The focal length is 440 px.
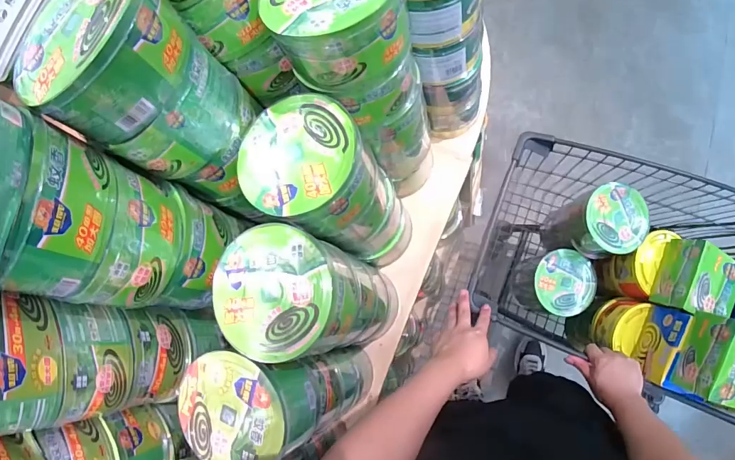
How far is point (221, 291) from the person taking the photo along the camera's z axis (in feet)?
1.42

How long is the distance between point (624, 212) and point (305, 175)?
584 millimetres

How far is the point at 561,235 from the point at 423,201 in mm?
310

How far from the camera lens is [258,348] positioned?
41.6cm

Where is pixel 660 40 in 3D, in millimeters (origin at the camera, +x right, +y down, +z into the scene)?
(1148, -845, 1394)

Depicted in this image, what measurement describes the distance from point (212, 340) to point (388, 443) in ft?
0.91

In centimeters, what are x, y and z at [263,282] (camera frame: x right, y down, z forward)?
(-10.5, 5.0, 42.6)

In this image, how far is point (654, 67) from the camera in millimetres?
1385

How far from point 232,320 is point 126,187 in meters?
0.17

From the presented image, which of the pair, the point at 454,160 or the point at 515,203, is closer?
the point at 454,160

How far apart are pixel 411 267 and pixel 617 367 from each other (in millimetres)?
402

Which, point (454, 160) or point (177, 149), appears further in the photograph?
point (454, 160)

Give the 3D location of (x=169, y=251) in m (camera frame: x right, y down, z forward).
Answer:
(-0.197, 0.016, 0.398)

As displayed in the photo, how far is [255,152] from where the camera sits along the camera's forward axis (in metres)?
0.45

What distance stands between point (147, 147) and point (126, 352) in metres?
0.20

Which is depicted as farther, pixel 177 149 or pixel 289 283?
pixel 289 283

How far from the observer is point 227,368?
418mm

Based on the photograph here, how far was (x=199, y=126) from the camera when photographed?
0.38 m

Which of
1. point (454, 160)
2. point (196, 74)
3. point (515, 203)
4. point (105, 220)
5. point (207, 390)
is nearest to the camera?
point (105, 220)

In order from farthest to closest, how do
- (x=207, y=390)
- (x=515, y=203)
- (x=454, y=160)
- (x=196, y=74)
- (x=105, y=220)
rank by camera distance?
(x=515, y=203) → (x=454, y=160) → (x=207, y=390) → (x=196, y=74) → (x=105, y=220)

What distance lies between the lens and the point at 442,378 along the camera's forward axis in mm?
532

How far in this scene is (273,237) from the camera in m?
0.43

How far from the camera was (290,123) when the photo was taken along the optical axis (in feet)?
1.49
